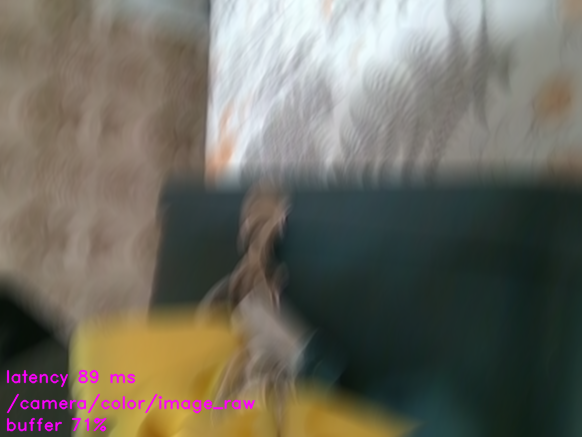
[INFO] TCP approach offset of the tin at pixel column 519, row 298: 1 centimetre
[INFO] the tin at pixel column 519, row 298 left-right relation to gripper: Right
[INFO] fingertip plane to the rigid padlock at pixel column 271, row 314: 4 centimetres
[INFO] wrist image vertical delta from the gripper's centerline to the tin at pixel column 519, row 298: Up: 2 centimetres
